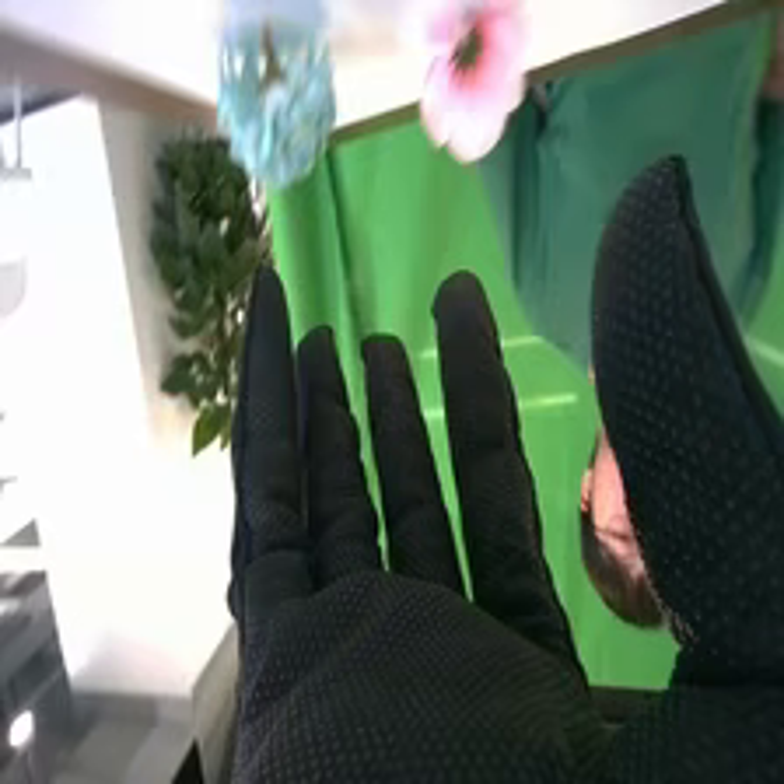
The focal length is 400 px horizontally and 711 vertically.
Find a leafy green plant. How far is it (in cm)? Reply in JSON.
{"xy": [211, 239], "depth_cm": 265.9}
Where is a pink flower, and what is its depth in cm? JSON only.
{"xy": [474, 78], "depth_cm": 18.2}
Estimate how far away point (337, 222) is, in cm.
131.0
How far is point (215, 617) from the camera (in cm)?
302.1
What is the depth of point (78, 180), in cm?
241.7
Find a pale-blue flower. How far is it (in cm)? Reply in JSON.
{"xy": [274, 113], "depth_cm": 14.3}
